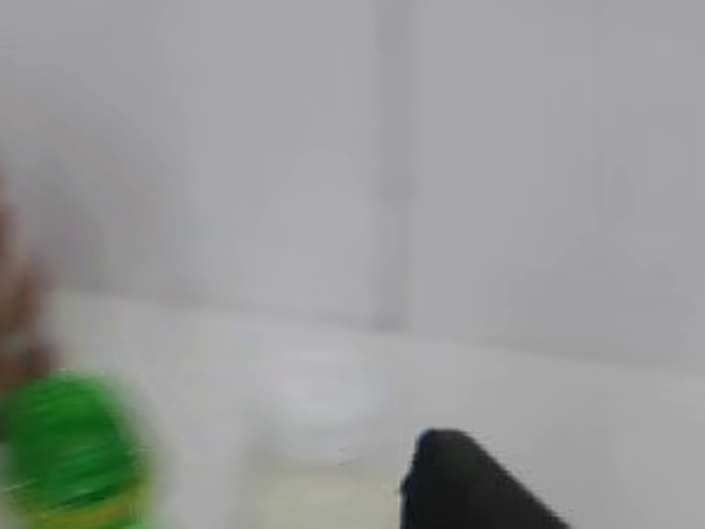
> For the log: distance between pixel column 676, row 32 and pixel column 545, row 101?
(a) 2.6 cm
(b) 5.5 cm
(b)
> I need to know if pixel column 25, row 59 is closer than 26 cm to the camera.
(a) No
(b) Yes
(a)
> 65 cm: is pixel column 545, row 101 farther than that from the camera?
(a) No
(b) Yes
(a)
